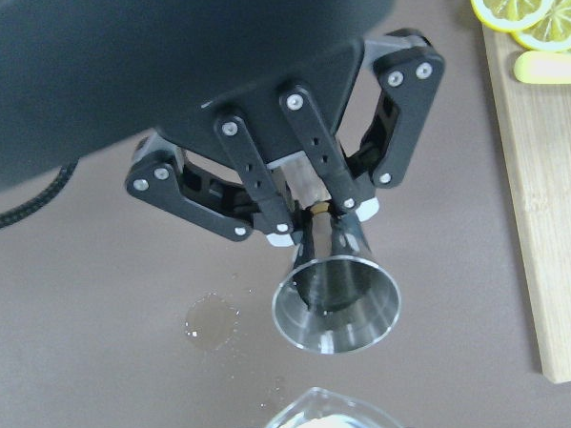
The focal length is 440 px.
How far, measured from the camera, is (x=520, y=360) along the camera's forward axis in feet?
1.18

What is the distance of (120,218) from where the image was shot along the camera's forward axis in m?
0.36

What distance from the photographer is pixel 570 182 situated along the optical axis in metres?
0.33

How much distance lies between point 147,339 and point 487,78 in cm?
34.4

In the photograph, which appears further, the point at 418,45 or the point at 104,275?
the point at 104,275

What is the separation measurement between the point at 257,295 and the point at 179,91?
30.9 cm

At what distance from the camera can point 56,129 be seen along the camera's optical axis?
66 mm

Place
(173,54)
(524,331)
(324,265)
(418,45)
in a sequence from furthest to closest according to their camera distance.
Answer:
(524,331) > (324,265) > (418,45) > (173,54)

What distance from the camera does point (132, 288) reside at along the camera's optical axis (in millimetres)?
363

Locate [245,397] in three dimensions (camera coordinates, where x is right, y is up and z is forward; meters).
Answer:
(-0.033, -0.153, 0.369)

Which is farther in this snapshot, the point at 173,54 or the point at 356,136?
the point at 356,136

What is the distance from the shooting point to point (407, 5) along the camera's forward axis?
1.103 ft

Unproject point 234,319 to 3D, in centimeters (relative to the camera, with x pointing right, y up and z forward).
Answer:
(-4.2, -8.7, 36.4)

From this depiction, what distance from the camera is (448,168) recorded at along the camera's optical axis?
0.35 metres

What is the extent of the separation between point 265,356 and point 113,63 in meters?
0.34

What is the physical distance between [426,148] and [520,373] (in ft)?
0.66

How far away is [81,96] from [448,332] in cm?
35.6

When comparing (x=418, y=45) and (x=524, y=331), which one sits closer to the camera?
(x=418, y=45)

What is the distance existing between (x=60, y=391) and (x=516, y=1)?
0.47 m

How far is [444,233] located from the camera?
0.35 m

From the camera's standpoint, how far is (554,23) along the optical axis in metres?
0.31

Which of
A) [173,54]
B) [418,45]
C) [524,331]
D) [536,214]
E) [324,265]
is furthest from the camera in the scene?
[524,331]

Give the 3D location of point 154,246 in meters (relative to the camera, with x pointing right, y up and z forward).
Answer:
(-0.106, -0.026, 0.360)
